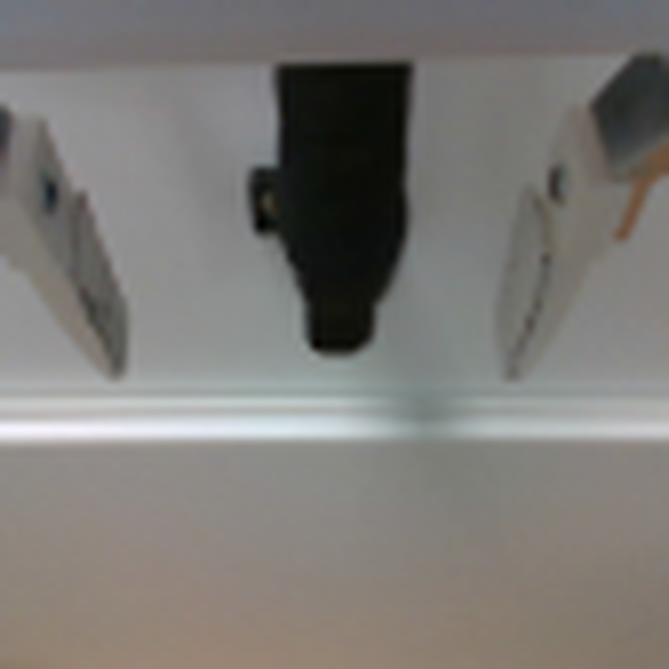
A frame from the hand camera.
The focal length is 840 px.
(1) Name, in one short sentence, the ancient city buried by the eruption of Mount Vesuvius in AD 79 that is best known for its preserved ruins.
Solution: The city was Pompeii.
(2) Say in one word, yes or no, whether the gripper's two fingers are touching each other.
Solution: No
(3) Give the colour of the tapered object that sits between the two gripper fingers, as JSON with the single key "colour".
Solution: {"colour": "black"}
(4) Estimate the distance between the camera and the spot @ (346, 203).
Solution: 18.7 centimeters
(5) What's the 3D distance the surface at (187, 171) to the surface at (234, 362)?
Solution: 8.4 centimeters
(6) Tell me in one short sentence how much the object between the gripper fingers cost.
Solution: I can't tell from the photo how much it cost.
